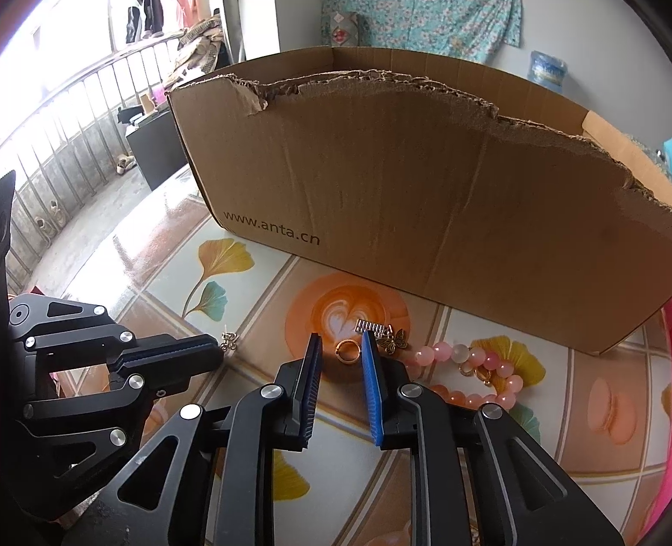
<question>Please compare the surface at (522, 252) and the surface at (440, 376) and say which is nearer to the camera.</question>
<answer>surface at (522, 252)</answer>
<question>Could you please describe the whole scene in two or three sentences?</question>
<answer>Black gripper fingers reach over a table covered in a tile-patterned print with leaves and a cup of latte art, where a pink beaded bracelet and some small metal items lie. A large open cardboard box with a roughly torn edge stands behind them. In the background there are a metal railing on the left, a teal floral fabric and a blue plastic water bottle near a pale wall.</answer>
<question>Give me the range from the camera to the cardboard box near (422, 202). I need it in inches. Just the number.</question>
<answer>4.4</answer>
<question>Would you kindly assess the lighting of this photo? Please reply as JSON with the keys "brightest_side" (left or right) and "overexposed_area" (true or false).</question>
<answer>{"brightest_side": "left", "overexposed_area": true}</answer>
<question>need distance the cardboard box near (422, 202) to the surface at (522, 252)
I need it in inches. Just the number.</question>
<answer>2.2</answer>
